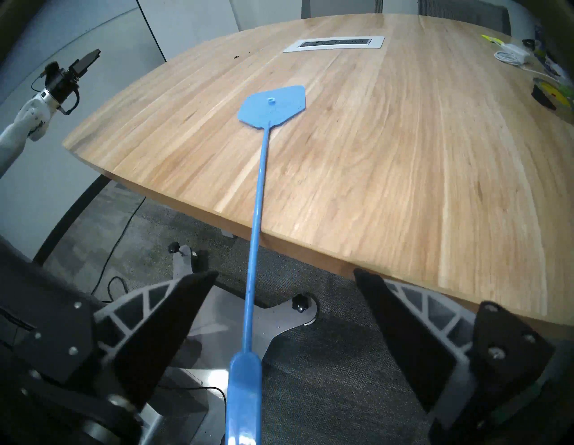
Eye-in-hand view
distance from camera to the surface at <123, 219>?
[1] 152 centimetres
[2] 92 centimetres
=> [1] 152 centimetres
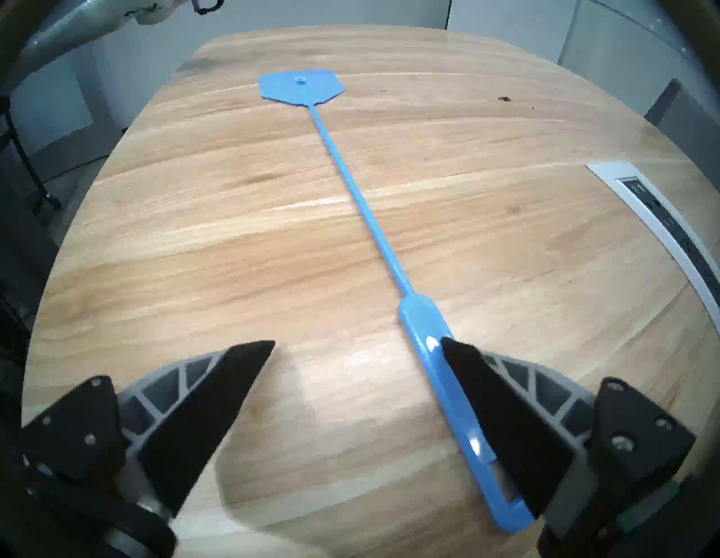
distance from camera to the surface at <137, 471>?
[1] 10 centimetres
[2] 5 centimetres
[3] 21 centimetres
=> [2] 5 centimetres
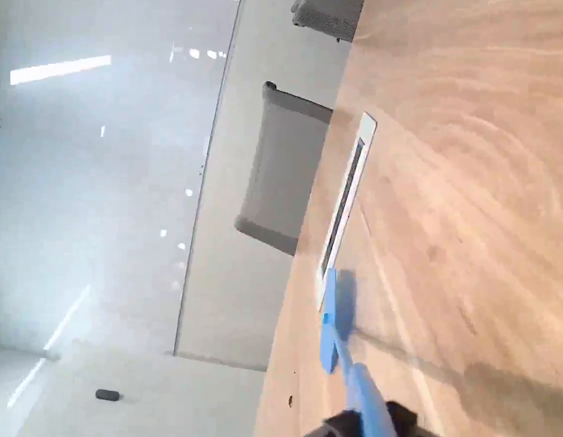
distance from camera to the surface at <62, 25>?
[1] 281 centimetres
[2] 148 centimetres
=> [1] 281 centimetres
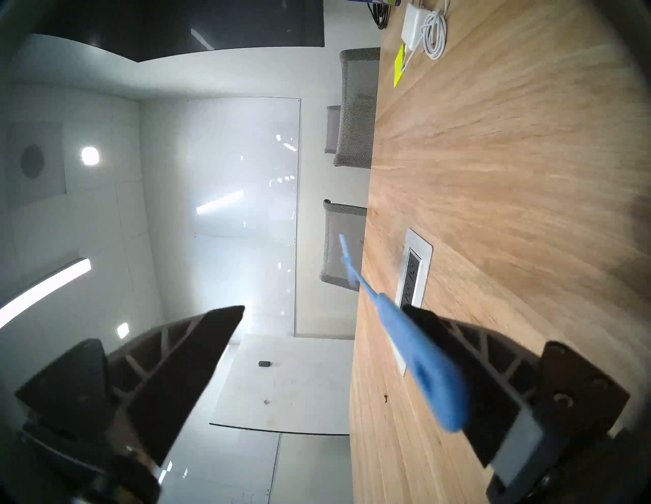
distance from camera to the surface at <539, 175>?
[1] 146 centimetres
[2] 16 centimetres
[3] 70 centimetres
[4] 33 centimetres
=> [2] 16 centimetres
